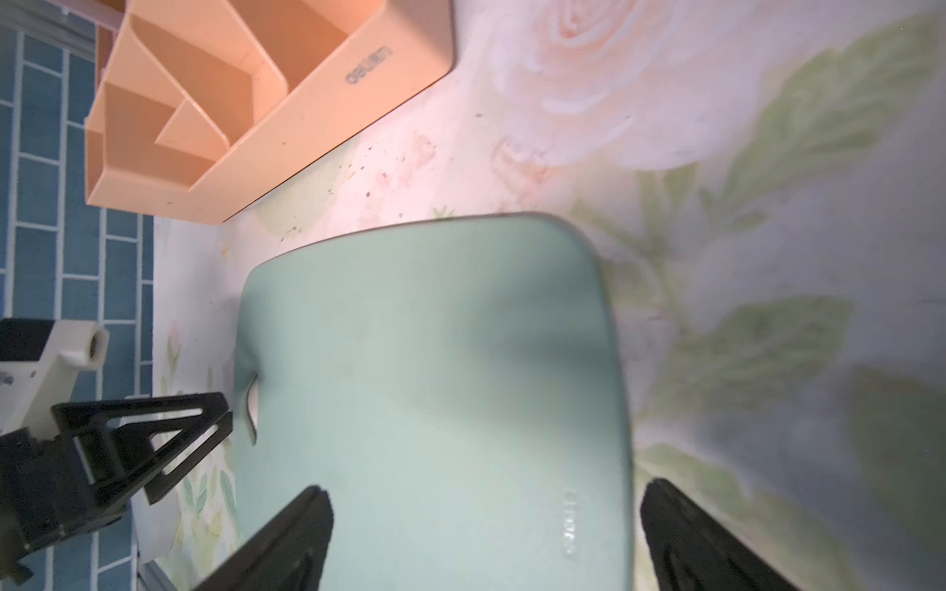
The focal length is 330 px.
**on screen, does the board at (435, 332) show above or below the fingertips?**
Above

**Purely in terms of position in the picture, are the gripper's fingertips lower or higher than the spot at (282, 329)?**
Lower

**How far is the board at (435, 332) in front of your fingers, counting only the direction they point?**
8.9 centimeters

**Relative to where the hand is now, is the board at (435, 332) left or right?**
Left

